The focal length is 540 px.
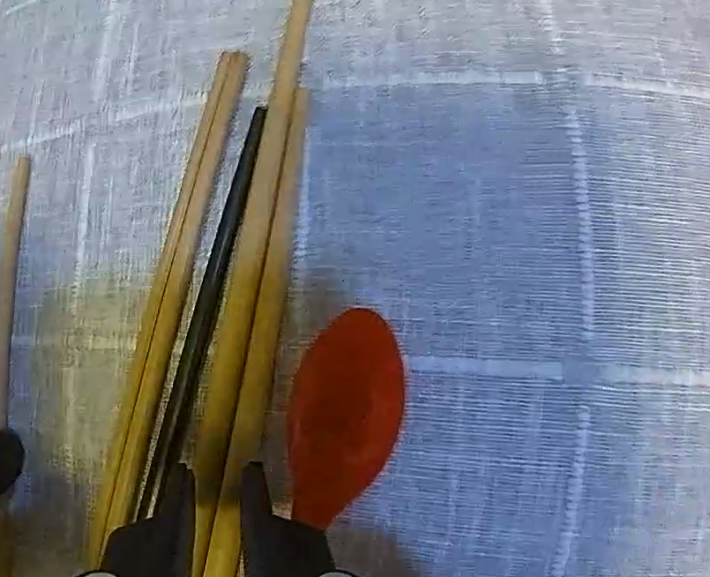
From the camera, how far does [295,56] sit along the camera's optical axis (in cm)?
14.2

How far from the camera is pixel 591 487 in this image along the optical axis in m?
0.113

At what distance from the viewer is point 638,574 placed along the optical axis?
10.6 centimetres

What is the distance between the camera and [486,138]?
0.427 feet

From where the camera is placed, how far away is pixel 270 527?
0.296 ft

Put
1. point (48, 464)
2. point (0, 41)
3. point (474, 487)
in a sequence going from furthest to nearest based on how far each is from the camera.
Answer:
point (0, 41) > point (48, 464) > point (474, 487)

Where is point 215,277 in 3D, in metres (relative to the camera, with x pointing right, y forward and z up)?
(-0.036, 0.137, 0.003)

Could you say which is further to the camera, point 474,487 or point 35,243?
point 35,243

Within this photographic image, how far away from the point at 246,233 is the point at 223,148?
0.092 feet

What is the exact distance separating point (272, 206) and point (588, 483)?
0.336ft

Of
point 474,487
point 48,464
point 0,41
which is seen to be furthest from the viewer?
point 0,41

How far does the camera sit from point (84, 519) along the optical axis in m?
0.135

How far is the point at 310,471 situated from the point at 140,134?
0.109 m

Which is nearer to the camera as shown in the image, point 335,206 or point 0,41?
point 335,206

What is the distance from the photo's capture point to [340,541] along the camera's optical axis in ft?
0.401

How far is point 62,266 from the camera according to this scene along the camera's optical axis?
150 millimetres

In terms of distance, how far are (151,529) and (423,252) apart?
0.280 ft

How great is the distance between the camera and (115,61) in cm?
15.8

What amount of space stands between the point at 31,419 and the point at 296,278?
0.315 ft

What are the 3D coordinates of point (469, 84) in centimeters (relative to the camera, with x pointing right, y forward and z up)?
(3.2, 13.3, 5.3)

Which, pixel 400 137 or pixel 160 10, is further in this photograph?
pixel 160 10

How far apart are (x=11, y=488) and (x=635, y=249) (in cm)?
19.5

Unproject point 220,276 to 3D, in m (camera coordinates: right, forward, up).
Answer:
(-0.034, 0.137, 0.003)
